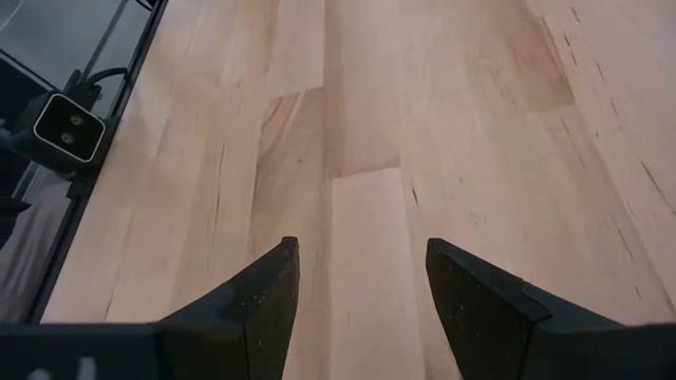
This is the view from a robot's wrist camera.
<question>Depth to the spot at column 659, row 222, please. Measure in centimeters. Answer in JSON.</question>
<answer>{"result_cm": 14.1}</answer>
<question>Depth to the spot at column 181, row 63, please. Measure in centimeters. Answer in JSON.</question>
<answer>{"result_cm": 31.9}</answer>
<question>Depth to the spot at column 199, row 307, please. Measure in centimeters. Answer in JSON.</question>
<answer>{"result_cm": 6.3}</answer>
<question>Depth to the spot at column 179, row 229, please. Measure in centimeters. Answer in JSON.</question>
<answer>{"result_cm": 22.2}</answer>
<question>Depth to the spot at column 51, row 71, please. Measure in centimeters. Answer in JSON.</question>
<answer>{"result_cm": 225.4}</answer>
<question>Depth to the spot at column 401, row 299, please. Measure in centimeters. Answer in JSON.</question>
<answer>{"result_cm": 15.9}</answer>
